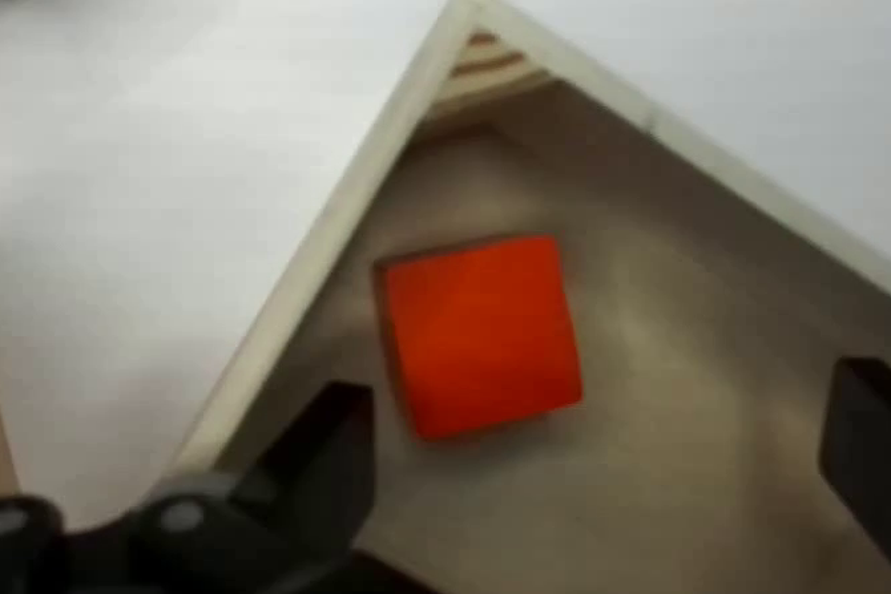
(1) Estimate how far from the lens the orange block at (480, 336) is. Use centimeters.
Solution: 17.7 centimeters
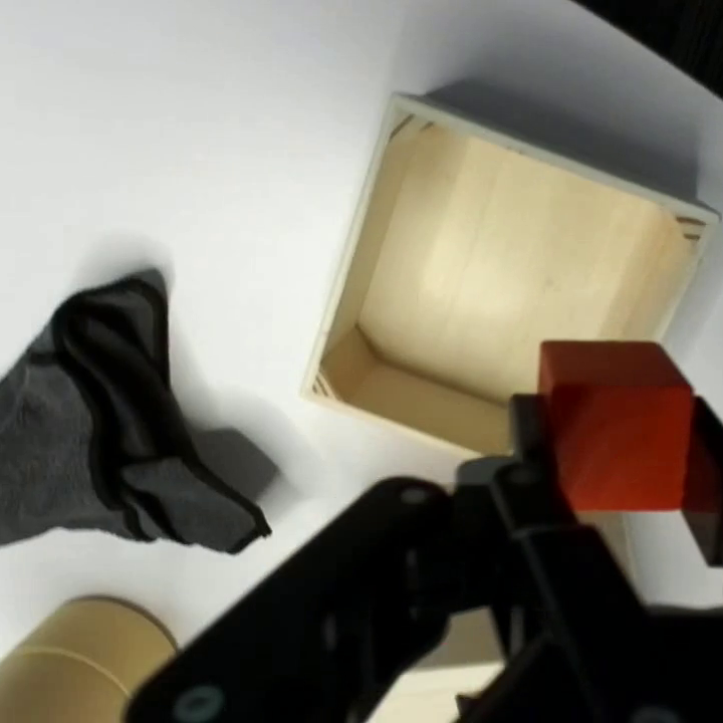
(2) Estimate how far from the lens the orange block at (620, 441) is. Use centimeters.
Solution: 15.6 centimeters
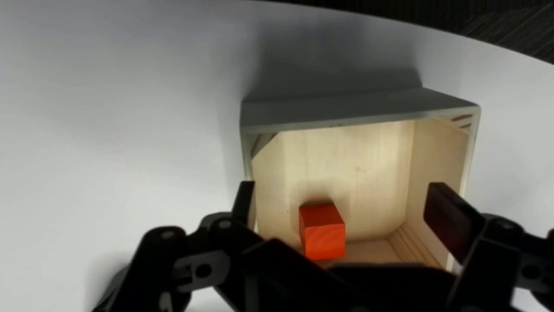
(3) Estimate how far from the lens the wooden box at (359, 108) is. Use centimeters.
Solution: 18.4 centimeters
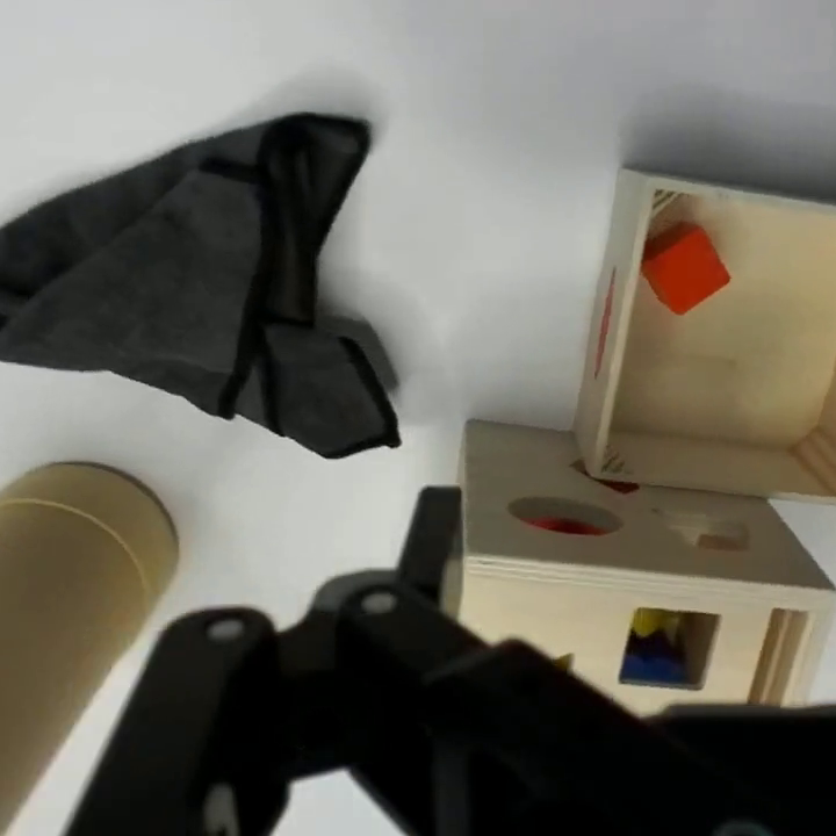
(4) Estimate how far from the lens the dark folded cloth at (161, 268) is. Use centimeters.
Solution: 35.4 centimeters
